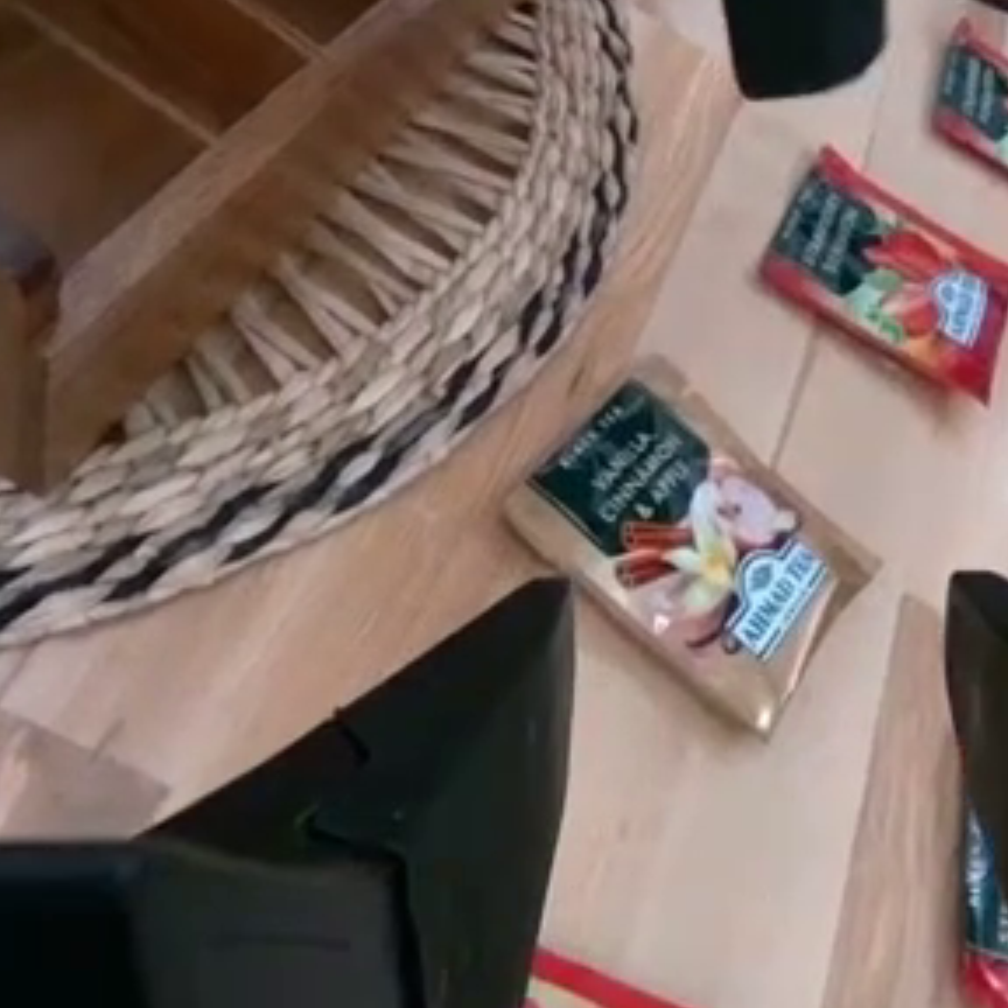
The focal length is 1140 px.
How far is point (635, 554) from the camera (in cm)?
25.1
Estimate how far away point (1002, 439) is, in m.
0.332
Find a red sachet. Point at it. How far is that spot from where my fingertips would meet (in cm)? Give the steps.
Where the fingertips would meet: at (770, 633), depth ≈ 11.0 cm
Red sachet: at (862, 260), depth ≈ 33.6 cm
Forward = object depth − fingertip depth = 33.6 − 11.0 = 22.6 cm
Right of the fingertips ≈ 4.8 cm
Down from the fingertips ≈ -7.1 cm
Distance = √(forward² + right² + down²) = √(22.6² + 4.8² + (-7.1)²) = 24.2 cm
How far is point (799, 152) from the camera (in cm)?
35.4
